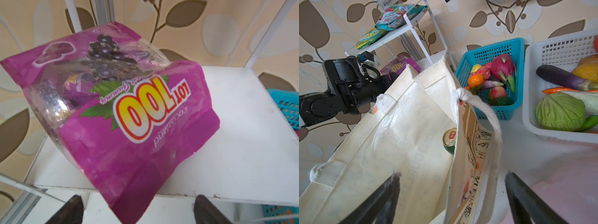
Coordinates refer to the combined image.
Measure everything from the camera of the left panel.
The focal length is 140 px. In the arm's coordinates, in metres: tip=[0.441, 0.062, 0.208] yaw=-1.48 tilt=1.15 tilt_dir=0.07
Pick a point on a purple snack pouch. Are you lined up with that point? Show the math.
Purple snack pouch: pixel (134, 120)
Spot straight below the gripper: (137, 204)
Offset right in the picture ≈ -0.004 m
Offset up in the picture ≈ 0.038 m
Picture right, in the arm's axes = (cos(yaw), sin(yaw)) = (cos(-1.48), sin(-1.48)) = (0.091, -0.996)
Picture up, in the arm's axes = (-sin(yaw), cos(yaw)) = (0.996, 0.091)
Move = offset right × picture right + offset up × picture up = -0.004 × (0.091, -0.996) + 0.038 × (0.996, 0.091) = (0.037, 0.007) m
Target = tip + move = (0.441, 0.062) + (0.037, 0.007) = (0.478, 0.069) m
Length of the move = √(0.037² + 0.007²) = 0.038 m
Lined up (within 0.02 m)? 0.038 ≥ 0.02, so no
